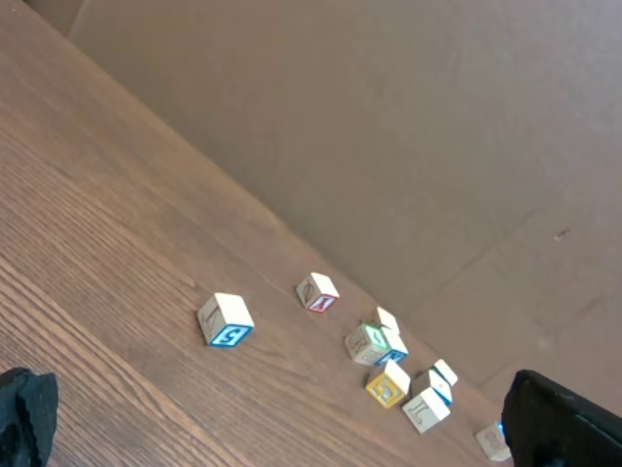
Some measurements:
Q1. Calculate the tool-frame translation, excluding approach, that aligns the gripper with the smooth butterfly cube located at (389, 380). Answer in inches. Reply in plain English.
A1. Move 4.9 inches right and 9.9 inches down.

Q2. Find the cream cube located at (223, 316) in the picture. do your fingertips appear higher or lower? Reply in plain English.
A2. The fingertips are lower in the picture.

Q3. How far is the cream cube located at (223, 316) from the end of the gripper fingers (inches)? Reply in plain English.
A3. 10.0 inches, roughly.

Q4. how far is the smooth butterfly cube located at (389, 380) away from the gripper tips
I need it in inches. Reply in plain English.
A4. I estimate 15.2 inches.

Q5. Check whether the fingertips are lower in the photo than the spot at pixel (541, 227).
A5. Yes.

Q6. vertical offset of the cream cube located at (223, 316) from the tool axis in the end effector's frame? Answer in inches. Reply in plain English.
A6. Shift 5.3 inches down.

